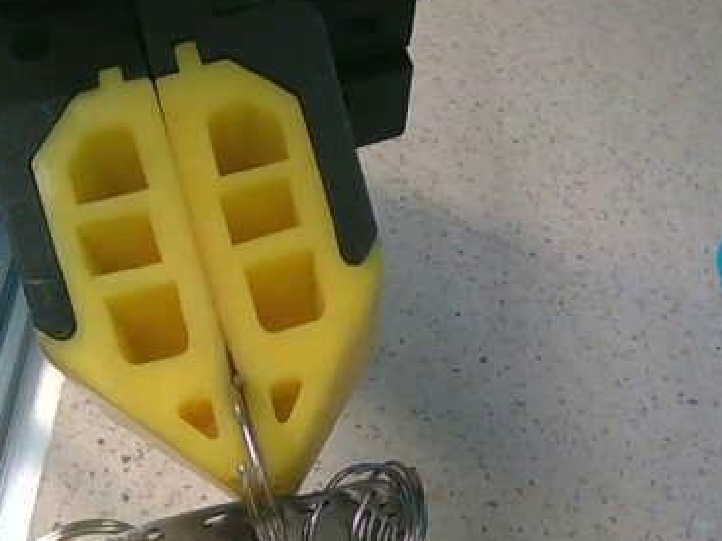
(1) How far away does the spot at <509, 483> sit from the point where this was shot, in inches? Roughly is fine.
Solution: about 13 inches
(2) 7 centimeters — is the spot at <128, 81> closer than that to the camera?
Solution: no
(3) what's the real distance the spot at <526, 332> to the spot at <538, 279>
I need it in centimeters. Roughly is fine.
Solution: about 4 centimeters
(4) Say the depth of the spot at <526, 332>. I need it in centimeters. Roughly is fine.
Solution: about 39 centimeters
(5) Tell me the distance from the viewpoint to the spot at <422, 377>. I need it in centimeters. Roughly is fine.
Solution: about 36 centimeters
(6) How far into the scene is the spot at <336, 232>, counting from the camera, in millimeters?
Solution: about 112 millimeters
